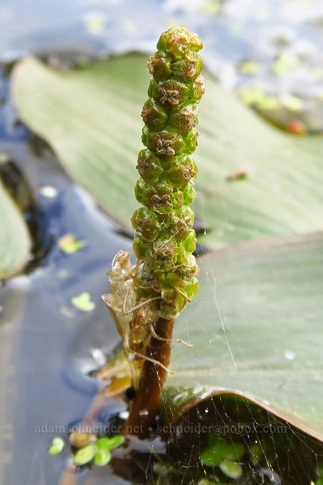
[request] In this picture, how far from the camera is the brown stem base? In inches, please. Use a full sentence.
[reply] From the lens, the brown stem base is about 3 in away.
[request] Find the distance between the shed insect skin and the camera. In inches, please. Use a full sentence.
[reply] The camera depth at the shed insect skin is 3 in.
